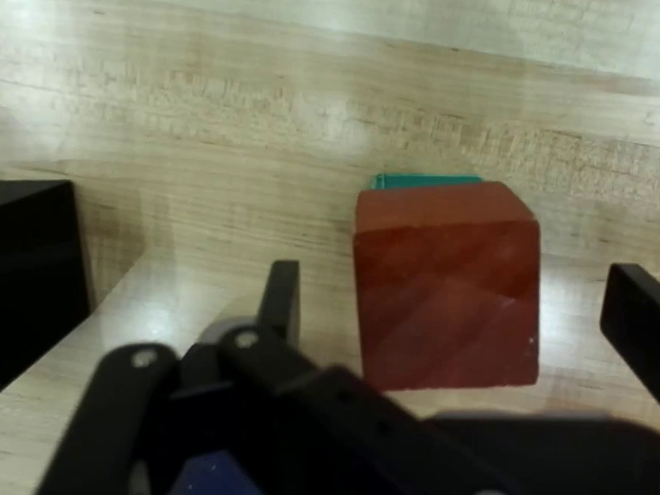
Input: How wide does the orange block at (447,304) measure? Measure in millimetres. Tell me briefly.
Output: The estimated width of the orange block at (447,304) is 47 millimetres.
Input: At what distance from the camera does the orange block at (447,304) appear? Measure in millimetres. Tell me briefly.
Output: The orange block at (447,304) is at a depth of 145 millimetres.
